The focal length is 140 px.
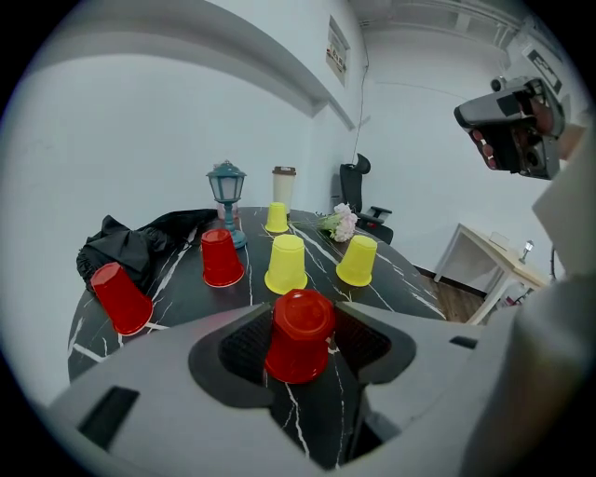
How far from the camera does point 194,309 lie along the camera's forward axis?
0.157 m

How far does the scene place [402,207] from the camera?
4.360 feet

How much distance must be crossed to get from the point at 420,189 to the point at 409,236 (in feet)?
1.758

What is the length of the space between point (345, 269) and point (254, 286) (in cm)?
16.5

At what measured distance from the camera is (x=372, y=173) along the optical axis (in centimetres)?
139.4

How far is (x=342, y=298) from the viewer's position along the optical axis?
0.213 m

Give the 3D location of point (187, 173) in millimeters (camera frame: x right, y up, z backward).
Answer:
(-420, 232, -419)

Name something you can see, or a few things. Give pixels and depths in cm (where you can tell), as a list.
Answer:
- upside-down red cup (301, 340): 9.1 cm
- black marble table (317, 420)
- lidded tumbler (282, 185): 49.0 cm
- tilted red cup (122, 299)
- black cloth (140, 245)
- teal lantern (227, 191): 25.9 cm

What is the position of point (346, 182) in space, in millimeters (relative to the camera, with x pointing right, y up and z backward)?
(442, 499, -1229)

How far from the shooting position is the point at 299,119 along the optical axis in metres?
0.796

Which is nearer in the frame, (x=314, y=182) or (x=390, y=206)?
(x=314, y=182)

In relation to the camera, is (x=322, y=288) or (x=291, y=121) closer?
(x=322, y=288)

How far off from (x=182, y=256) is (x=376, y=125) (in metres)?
1.897

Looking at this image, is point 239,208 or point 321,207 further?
point 321,207

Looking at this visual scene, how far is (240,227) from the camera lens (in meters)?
0.418

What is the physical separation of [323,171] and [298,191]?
0.925 ft

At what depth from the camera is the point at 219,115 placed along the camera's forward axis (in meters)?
0.420

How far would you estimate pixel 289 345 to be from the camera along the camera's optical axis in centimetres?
9.4
